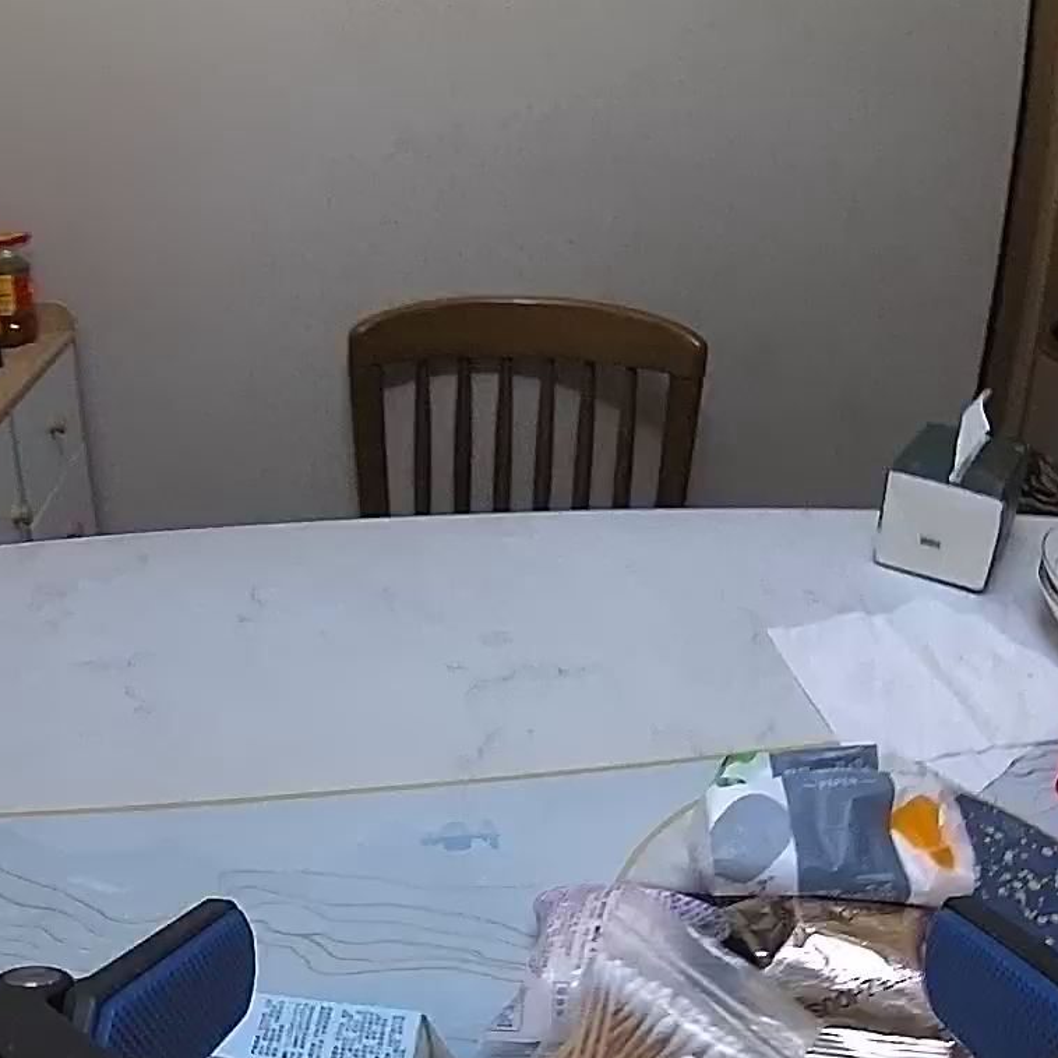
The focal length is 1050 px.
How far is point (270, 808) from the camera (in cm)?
47.2
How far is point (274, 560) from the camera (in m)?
0.69
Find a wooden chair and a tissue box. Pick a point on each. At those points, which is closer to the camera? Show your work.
Wooden chair: at (526, 332), depth ≈ 127.7 cm
Tissue box: at (947, 505), depth ≈ 68.9 cm
Comparison: 68.9 < 127.7
Closer: tissue box
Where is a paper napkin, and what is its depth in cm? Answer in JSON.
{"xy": [926, 666], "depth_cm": 60.9}
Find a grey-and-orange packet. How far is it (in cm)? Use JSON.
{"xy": [835, 833], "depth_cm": 39.0}
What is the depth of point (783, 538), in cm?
76.0
